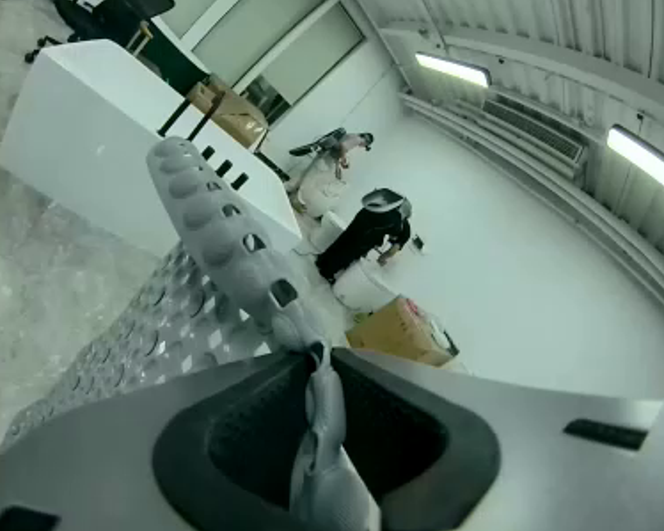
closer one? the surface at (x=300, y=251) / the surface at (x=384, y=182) the surface at (x=300, y=251)
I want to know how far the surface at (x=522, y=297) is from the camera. 8.0 feet
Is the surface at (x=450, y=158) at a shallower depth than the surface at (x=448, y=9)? no
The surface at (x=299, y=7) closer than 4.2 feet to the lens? no
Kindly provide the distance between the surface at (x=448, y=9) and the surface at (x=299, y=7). 6.7 feet
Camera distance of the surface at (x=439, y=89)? 11.1 feet
